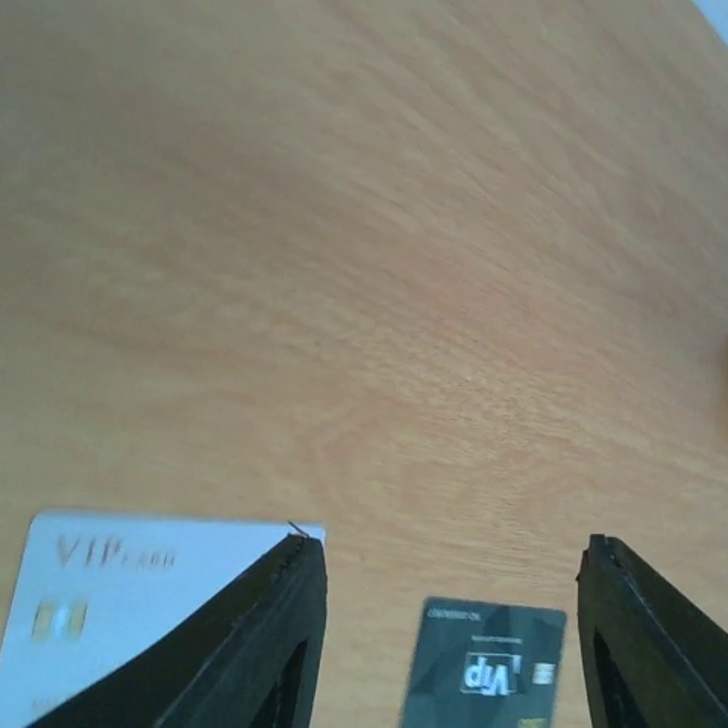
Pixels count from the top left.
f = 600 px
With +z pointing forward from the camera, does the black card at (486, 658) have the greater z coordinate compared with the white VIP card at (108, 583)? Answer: yes
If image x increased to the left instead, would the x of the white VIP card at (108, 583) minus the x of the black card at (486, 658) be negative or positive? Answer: positive
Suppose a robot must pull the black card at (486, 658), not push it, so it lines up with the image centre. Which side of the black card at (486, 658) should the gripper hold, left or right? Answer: left
